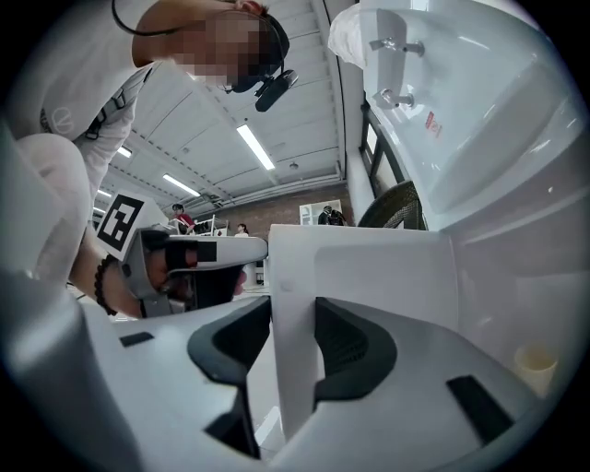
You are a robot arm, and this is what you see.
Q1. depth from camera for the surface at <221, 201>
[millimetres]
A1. That's 4275 millimetres.

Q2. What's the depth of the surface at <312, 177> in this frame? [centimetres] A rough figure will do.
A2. About 375 centimetres from the camera.

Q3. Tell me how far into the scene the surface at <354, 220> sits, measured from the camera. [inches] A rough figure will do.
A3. Close to 126 inches.

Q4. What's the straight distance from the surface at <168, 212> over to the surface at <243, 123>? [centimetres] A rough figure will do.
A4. It's about 554 centimetres.

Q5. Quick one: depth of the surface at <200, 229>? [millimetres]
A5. Roughly 3882 millimetres from the viewpoint.

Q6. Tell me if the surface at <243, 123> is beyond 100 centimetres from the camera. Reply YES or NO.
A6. YES

